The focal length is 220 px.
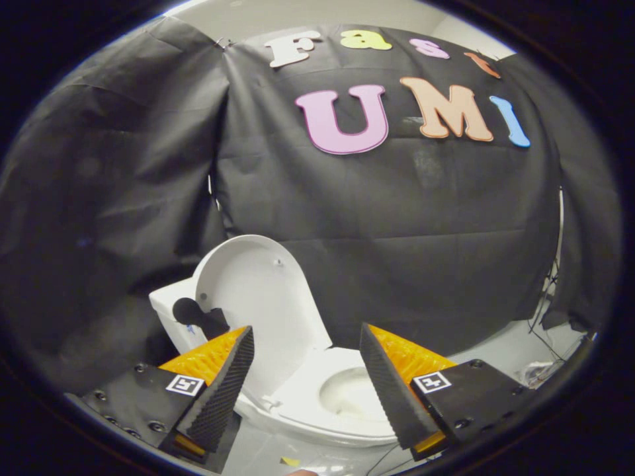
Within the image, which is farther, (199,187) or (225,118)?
(225,118)

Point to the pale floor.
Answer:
[504, 351]

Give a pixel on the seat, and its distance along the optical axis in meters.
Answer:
(306,403), 0.345 meters

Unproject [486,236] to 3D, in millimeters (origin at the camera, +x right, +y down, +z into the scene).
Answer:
(584, -14, 582)

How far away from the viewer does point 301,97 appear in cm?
61.8

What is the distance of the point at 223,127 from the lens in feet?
2.221

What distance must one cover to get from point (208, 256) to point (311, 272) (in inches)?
17.77

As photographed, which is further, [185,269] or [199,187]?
[199,187]

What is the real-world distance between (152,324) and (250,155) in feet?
2.235

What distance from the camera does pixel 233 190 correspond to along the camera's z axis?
2.340ft

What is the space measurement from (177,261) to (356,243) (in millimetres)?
531

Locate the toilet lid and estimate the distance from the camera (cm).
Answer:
(260, 297), 44.1 cm

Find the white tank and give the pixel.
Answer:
(165, 313)

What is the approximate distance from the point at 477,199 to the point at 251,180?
2.556ft

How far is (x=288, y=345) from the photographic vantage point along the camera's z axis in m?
0.472

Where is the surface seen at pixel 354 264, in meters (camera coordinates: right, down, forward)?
(0.121, 0.097, 0.698)

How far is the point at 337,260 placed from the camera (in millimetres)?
708

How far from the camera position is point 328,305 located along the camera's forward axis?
29.14 inches

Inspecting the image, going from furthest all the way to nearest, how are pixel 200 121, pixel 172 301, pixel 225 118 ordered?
pixel 225 118, pixel 200 121, pixel 172 301

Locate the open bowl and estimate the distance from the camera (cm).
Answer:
(345, 393), 42.7 cm

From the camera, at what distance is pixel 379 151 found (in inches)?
24.17

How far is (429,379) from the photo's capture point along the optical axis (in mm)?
62
